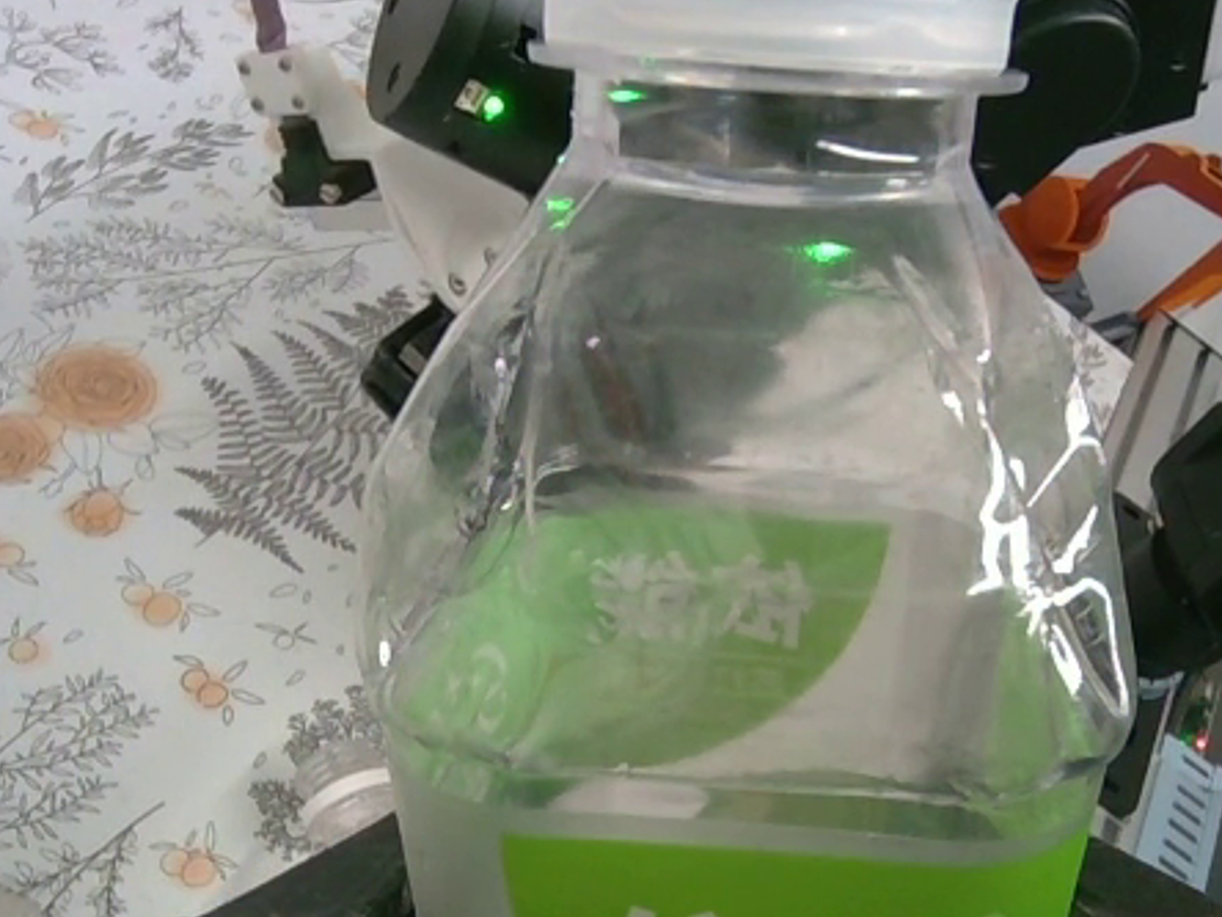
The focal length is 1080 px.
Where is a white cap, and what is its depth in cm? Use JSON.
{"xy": [810, 15], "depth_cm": 7.0}
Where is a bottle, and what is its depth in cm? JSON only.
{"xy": [749, 662], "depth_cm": 6.8}
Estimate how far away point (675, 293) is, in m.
0.074
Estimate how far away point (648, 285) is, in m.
0.075
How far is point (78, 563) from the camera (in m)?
0.370
